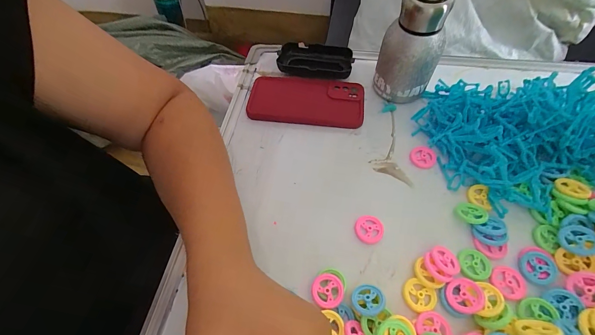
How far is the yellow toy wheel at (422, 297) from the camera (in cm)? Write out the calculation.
Opposite edges: (402, 286), (435, 306)
Real size: about 3.6 cm
Size in the image = sqrt((435 - 402)^2 + (306 - 286)^2) = 39 px
Focal length: about 270 px
Depth = focal length * real size / size in the image = 270 * 3.6 / 39 = 24.9 cm
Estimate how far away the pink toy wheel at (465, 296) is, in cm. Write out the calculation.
Opposite edges: (445, 296), (485, 296)
Real size: about 3.6 cm
Size in the image = 485 - 445 = 40 px
Depth = focal length * real size / size in the image = 270 * 3.6 / 40 = 24.3 cm
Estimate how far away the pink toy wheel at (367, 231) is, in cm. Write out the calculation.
Opposite edges: (354, 229), (384, 229)
Real size: about 3.2 cm
Size in the image = 384 - 354 = 30 px
Depth = focal length * real size / size in the image = 270 * 3.2 / 30 = 28.8 cm
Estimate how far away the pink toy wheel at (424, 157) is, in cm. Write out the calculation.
Opposite edges: (409, 157), (437, 157)
Real size: about 3.4 cm
Size in the image = 437 - 409 = 28 px
Depth = focal length * real size / size in the image = 270 * 3.4 / 28 = 32.8 cm
